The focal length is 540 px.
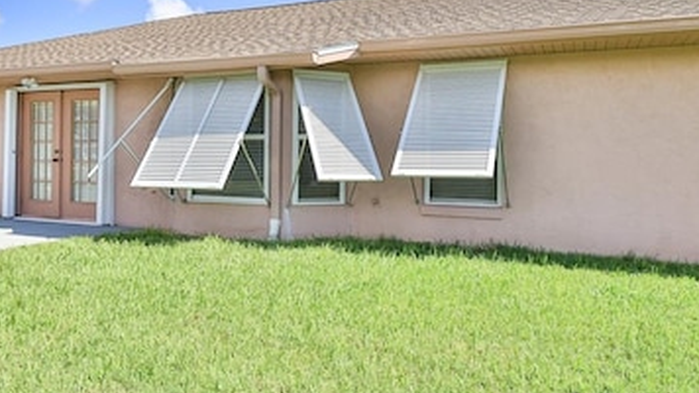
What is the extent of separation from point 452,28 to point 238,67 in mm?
3114

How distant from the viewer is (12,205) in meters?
10.4

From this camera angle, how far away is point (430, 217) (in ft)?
26.0

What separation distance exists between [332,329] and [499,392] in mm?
1452

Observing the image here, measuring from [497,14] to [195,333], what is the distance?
6346 millimetres

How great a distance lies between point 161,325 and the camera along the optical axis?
14.6 feet

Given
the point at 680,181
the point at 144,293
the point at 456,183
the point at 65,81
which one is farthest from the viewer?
the point at 65,81

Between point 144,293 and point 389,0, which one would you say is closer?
point 144,293

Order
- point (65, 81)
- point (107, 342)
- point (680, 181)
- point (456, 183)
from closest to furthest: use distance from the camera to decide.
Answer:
point (107, 342) < point (680, 181) < point (456, 183) < point (65, 81)

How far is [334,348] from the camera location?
391 centimetres

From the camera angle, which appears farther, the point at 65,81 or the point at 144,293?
the point at 65,81

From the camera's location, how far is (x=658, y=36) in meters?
6.28

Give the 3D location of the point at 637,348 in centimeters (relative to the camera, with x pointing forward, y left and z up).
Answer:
(387, -203, -106)

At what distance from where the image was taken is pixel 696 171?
6.54 metres

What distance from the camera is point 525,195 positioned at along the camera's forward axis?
7398 millimetres

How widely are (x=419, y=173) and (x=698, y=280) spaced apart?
3.28 m

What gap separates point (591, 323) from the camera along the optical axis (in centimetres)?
439

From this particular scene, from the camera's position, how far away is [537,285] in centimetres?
542

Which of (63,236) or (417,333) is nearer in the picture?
(417,333)

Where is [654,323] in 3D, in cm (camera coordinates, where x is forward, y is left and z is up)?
(440, -246, -101)

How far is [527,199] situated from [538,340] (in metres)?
3.66

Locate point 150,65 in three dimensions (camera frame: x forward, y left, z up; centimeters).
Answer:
(823, 305, 202)

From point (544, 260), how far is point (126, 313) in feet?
15.3
